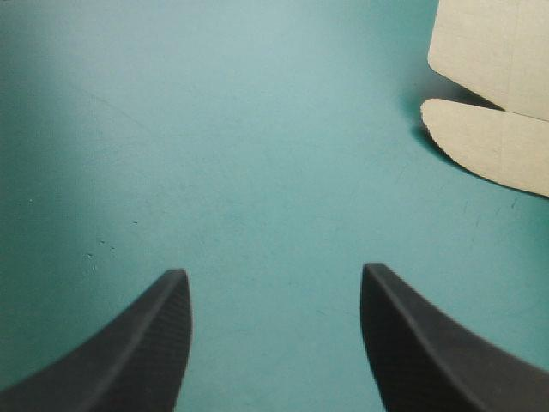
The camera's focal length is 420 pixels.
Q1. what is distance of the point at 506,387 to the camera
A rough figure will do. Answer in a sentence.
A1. Relative to the camera, the point at 506,387 sits at a depth of 6 cm.

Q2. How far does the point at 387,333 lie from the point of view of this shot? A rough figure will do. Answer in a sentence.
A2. From the viewpoint of this photo, the point at 387,333 is 10 cm away.

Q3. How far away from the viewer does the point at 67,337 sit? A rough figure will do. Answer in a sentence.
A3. The estimated depth of the point at 67,337 from the camera is 26 cm.

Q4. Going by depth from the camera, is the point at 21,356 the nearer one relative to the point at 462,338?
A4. nope

